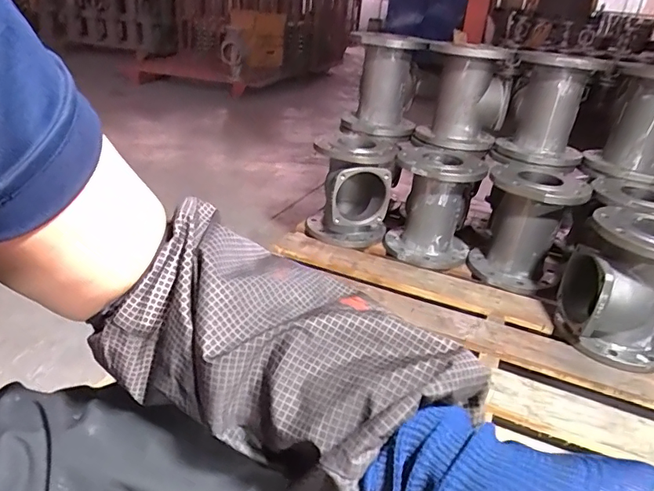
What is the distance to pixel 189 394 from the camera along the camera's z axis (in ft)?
0.845

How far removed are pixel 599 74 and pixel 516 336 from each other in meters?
2.031

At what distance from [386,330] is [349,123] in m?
1.160

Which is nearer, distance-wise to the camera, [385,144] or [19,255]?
[19,255]

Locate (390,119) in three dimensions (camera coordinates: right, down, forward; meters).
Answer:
(0.170, -0.339, 1.284)

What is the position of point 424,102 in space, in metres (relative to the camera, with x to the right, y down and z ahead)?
(0.558, -0.818, 2.727)

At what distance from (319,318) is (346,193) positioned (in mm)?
1048

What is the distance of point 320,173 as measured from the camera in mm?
2010

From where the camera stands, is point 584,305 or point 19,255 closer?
point 19,255

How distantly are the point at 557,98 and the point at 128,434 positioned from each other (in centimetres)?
111.2

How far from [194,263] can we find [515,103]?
1207 millimetres

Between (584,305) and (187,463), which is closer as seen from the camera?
(187,463)

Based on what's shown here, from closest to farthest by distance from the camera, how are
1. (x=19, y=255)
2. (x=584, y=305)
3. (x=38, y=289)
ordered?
(x=19, y=255), (x=38, y=289), (x=584, y=305)

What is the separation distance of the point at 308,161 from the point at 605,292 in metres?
1.492

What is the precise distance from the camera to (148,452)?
283 millimetres

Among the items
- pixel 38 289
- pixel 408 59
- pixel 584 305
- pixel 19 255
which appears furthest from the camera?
pixel 408 59

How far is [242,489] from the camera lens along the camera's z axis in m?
0.271

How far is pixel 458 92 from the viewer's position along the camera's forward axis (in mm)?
1140

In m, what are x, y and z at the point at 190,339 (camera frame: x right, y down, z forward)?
(-0.073, 0.050, 0.256)

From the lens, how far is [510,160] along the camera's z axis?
1.162m

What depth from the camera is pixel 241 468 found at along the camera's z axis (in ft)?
0.907

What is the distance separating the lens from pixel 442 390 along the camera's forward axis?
0.667ft

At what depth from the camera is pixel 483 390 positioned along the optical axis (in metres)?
0.237
